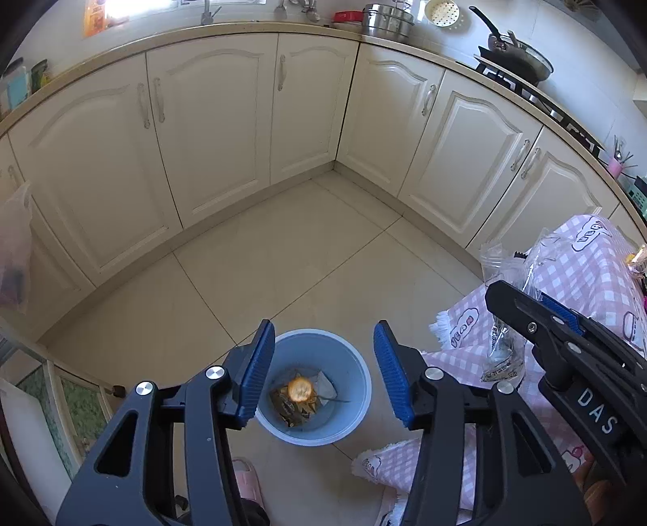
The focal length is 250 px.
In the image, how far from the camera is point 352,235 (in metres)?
1.07

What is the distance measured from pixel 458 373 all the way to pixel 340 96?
113.7 centimetres

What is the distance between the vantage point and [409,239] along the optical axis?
1.11 m

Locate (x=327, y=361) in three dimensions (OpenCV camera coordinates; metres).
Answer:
(0.010, 0.245, 0.596)

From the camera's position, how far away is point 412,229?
115.4cm

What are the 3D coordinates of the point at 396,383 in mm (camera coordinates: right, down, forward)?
(26, 42, 78)

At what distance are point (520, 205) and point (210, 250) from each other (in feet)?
4.00

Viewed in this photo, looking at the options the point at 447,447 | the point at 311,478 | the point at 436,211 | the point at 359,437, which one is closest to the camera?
the point at 447,447

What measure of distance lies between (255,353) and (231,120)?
0.84m

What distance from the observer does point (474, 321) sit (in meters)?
0.36

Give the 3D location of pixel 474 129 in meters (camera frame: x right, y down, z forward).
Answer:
(0.553, -0.492, 0.699)

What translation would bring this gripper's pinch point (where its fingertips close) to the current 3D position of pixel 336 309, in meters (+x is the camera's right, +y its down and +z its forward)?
(0.044, 0.123, 0.713)

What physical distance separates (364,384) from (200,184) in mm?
804

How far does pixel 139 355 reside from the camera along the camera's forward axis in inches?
24.41

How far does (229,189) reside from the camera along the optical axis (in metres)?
0.91

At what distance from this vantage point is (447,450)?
4.2cm

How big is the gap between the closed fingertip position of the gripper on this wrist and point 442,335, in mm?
410

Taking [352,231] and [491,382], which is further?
[352,231]

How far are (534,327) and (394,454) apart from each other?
47.7 cm

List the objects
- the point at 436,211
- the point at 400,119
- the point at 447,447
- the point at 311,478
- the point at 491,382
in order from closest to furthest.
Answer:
the point at 447,447
the point at 491,382
the point at 311,478
the point at 400,119
the point at 436,211

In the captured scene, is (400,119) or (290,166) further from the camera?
(290,166)

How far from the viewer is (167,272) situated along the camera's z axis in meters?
0.82

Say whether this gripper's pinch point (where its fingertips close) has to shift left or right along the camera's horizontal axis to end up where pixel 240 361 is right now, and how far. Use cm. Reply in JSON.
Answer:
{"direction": "left", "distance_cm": 3.0}

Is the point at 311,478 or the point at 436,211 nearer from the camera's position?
the point at 311,478

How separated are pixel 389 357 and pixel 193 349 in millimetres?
768

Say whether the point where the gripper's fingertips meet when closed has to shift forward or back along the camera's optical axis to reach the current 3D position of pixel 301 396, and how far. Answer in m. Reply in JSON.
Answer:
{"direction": "forward", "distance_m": 0.423}

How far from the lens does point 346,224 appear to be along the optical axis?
1.10 meters
